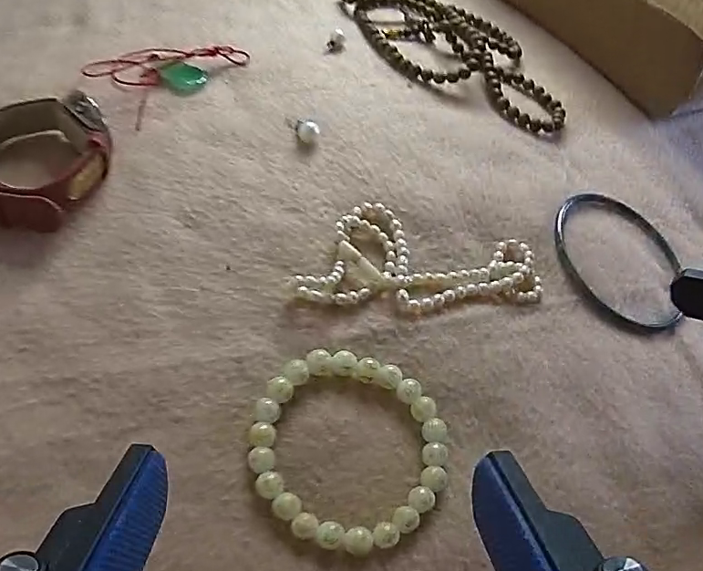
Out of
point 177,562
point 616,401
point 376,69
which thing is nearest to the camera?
point 177,562

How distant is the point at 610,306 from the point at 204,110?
18.8 centimetres

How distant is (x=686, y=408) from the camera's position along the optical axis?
188mm

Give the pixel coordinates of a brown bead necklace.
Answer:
[449,46]

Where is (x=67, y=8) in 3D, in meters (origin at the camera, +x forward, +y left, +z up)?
(0.274, 0.165, 0.167)

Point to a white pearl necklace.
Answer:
[403,272]

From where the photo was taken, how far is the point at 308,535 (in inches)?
5.58

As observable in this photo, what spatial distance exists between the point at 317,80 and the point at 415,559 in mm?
210

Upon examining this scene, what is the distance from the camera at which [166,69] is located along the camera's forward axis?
24.5 centimetres

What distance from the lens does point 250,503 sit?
14.5 centimetres

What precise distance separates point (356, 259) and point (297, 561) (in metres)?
0.102

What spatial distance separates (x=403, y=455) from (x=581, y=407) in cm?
6.7

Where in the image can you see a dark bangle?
(617, 262)

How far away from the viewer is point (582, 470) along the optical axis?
167mm

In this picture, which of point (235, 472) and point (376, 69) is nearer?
point (235, 472)

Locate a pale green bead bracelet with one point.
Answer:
[348,450]

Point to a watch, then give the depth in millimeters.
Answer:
[37, 160], 200 millimeters

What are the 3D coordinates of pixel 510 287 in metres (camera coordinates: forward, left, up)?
(0.202, -0.058, 0.000)

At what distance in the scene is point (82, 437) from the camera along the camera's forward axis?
145 mm

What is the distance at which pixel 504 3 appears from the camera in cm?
35.8

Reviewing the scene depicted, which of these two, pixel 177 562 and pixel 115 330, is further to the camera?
pixel 115 330

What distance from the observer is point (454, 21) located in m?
0.303
